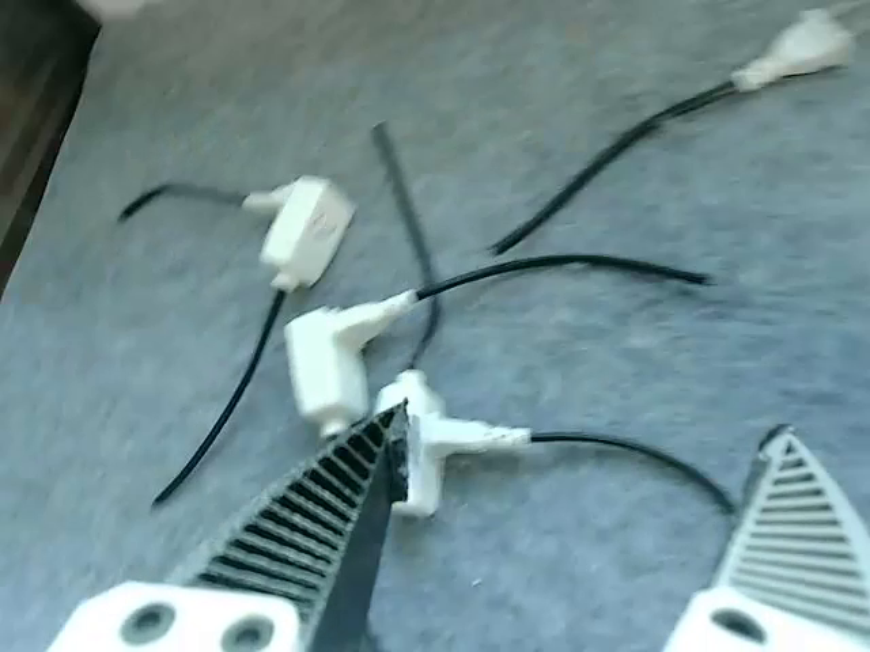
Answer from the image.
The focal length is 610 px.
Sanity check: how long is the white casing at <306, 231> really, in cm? 6.1
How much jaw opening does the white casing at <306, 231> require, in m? 0.034
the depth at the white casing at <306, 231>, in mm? 314
